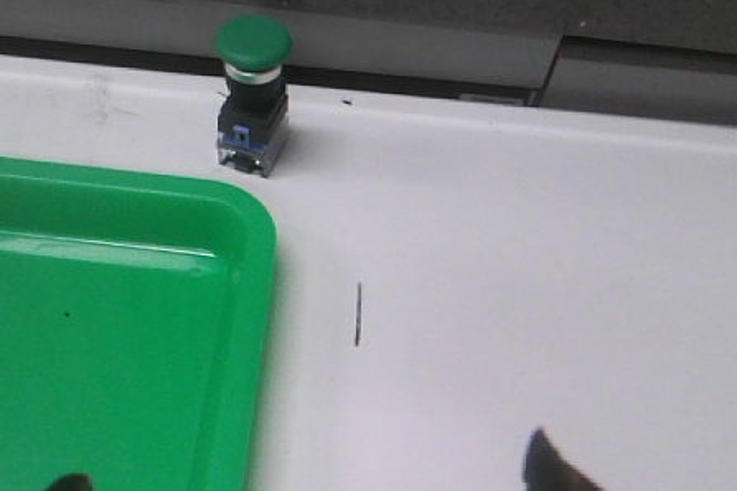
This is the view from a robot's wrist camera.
1. How wide is the green button where the fingers would close on it?
1) 3.5 centimetres
2) 7.0 centimetres
1
